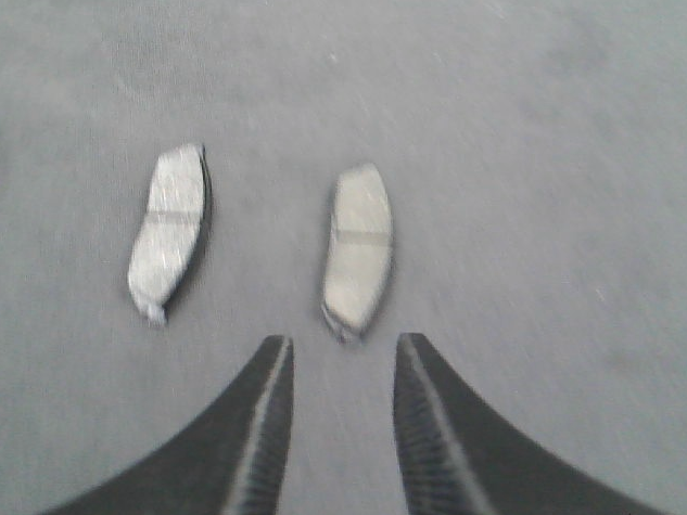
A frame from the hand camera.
the camera and pixel column 228, row 179 more than 50cm apart?
A. No
B. Yes
A
Could you estimate how far pixel column 232, row 388 is from the camera?
A. 9.4cm
B. 19.6cm
C. 4.5cm
D. 40.7cm
A
Which is the closer of the two, pixel column 523, row 323 or pixel column 239, row 29?
A. pixel column 239, row 29
B. pixel column 523, row 323
B
How far apart, point to point, are pixel column 600, row 334 and pixel column 75, row 111?
A. 60.3cm
B. 176.5cm
C. 103.2cm
D. 35.3cm
D
Pixel column 94, row 34: more than 60cm from the lens or not?
A. Yes
B. No
B
is pixel column 75, row 111 further away than 20cm from cam
A. No
B. Yes
B
